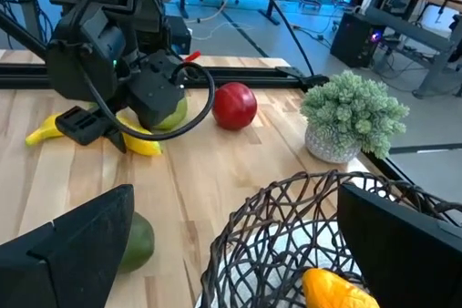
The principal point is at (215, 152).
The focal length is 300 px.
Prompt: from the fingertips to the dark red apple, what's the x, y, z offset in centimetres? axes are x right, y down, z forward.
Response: [2.6, -8.3, 39.3]

